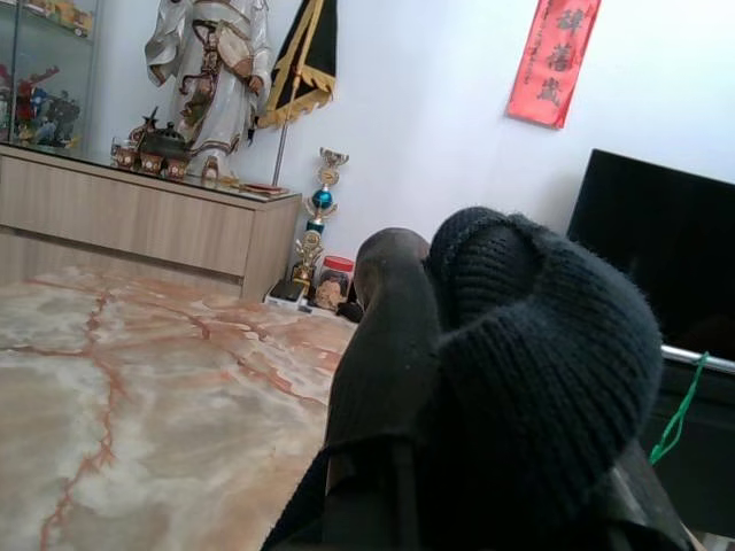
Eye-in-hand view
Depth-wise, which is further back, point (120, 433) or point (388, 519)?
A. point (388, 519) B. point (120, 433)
B
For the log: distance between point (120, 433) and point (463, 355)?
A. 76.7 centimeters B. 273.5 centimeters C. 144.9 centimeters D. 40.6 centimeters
D
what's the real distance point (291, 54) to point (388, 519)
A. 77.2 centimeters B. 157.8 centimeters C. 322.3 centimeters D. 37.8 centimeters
B
